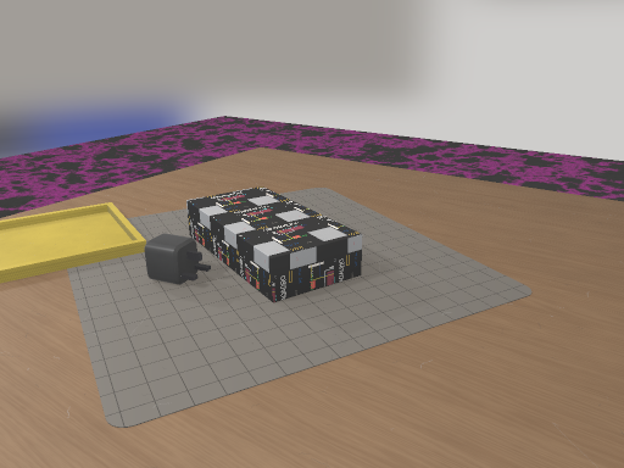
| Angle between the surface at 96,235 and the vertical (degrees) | 90 |
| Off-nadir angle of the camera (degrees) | 69 |
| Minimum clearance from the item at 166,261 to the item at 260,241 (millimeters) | 24 |
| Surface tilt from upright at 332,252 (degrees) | 0 |
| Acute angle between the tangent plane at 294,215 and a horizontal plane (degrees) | 0 |
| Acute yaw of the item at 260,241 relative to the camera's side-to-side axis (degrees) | 57 |
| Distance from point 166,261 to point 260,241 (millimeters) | 90 |
